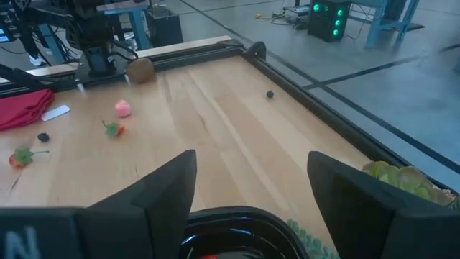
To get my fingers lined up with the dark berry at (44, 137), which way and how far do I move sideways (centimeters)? left: 33.4 cm
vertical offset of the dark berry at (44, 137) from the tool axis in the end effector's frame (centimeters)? down: 10.1 cm
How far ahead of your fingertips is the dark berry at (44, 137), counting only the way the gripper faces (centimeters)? roughly 27.7 cm
